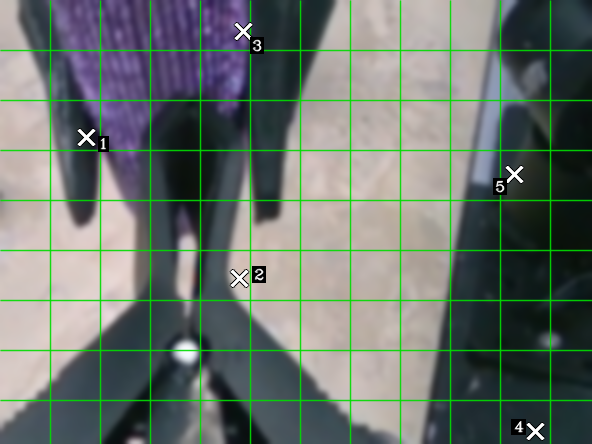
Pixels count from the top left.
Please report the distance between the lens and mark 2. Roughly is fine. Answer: 20 inches.
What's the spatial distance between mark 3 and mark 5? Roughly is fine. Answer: 14 inches.
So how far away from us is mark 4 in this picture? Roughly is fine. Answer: 18 inches.
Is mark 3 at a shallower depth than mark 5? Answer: Yes.
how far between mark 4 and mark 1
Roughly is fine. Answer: 12 inches.
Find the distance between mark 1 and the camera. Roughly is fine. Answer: 8 inches.
